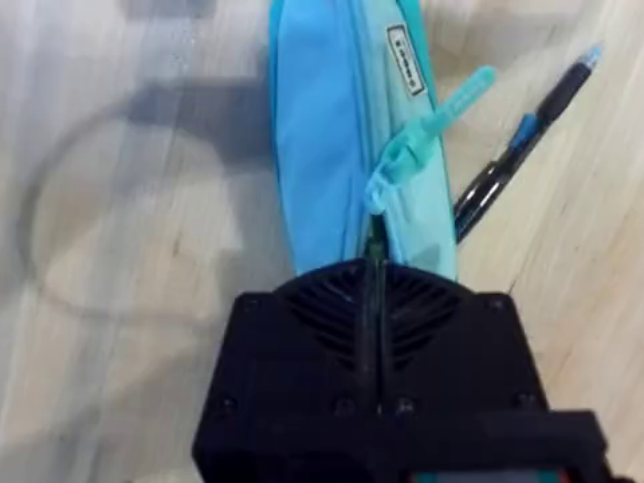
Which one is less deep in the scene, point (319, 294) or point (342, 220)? Point (319, 294)
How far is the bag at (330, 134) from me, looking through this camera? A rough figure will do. 214mm
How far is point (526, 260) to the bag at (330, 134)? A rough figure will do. 175mm
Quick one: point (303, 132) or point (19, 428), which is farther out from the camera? Point (19, 428)
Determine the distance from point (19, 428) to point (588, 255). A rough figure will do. 374mm
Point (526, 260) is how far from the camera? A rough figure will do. 313mm
